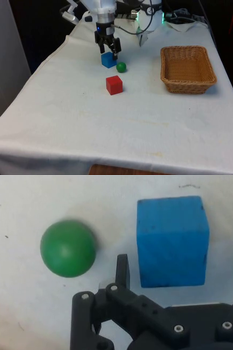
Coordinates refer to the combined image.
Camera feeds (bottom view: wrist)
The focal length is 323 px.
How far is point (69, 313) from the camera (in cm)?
34.0
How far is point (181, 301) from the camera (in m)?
0.329
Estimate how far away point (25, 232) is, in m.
0.272
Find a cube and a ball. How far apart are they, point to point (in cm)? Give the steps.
Cube: pixel (172, 240), depth: about 22.0 cm
Ball: pixel (68, 248), depth: about 23.7 cm
Gap in the image plane: about 7.5 cm
Depth gap = 23.7 - 22.0 = 1.7 cm
Total distance = sqrt(gap in the image plane^2 + depth gap^2) = sqrt(7.5^2 + 1.7^2) = 7.7 cm
